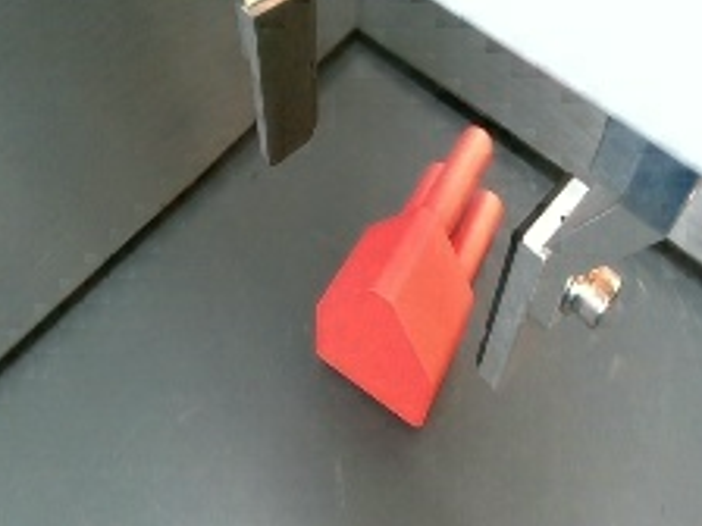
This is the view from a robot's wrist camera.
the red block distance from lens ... 0.175 m
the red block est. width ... 0.049 m
